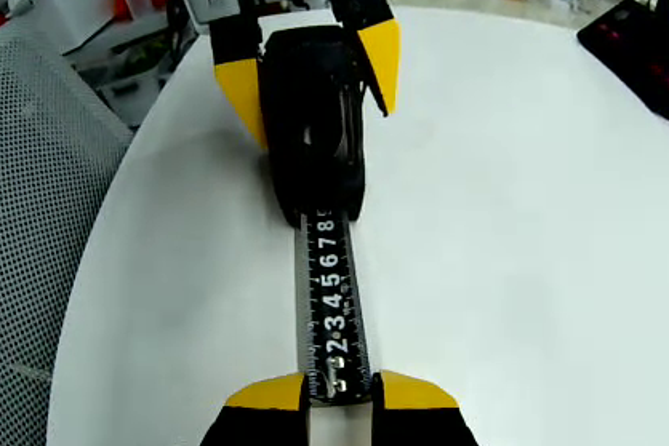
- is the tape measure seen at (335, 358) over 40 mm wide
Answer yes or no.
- no
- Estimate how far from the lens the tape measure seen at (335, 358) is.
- 119 mm
